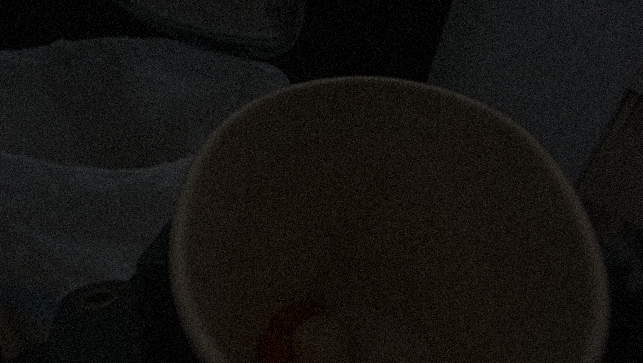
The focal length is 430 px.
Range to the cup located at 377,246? 142 mm
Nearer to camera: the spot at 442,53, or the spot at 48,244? the spot at 48,244
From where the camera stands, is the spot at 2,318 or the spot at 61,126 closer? the spot at 61,126
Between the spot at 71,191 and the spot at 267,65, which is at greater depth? the spot at 267,65
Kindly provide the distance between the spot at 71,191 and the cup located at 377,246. 146 mm
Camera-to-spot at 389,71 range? 1552 mm
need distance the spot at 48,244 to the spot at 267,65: 221 mm
